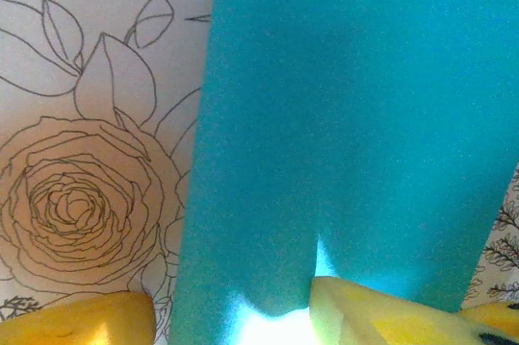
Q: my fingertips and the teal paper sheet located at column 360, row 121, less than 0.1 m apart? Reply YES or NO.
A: YES.
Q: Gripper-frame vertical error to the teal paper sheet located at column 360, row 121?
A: Up by 0.043 m.
